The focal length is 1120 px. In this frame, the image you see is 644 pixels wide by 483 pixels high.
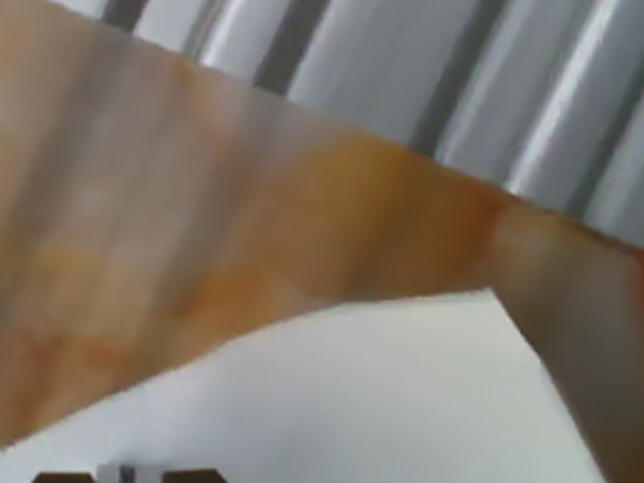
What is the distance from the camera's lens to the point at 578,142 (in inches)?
11.01

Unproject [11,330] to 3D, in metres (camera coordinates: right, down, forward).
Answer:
(-0.075, 0.022, 0.266)

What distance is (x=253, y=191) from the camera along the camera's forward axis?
0.270 metres

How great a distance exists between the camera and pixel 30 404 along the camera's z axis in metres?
0.268

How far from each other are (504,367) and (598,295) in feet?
0.094

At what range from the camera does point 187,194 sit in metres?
0.268

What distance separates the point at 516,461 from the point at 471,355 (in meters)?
0.028

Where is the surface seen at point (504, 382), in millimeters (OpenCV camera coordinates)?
(42, 33, 278)

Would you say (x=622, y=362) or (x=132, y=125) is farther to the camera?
(x=622, y=362)

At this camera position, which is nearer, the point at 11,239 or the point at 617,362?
the point at 11,239

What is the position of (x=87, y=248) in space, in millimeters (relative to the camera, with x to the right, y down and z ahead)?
(-56, 2, 266)

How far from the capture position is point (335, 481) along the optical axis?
0.899 ft

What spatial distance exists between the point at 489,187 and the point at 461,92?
23 mm

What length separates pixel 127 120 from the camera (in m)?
0.264

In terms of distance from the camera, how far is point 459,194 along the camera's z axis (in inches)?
10.87

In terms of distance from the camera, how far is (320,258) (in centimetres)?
27.3

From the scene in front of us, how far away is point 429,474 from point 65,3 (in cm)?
14.2

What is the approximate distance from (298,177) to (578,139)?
6.7 cm

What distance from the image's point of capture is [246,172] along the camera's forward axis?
10.59 inches

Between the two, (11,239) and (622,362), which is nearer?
(11,239)

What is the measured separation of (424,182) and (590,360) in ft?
0.191
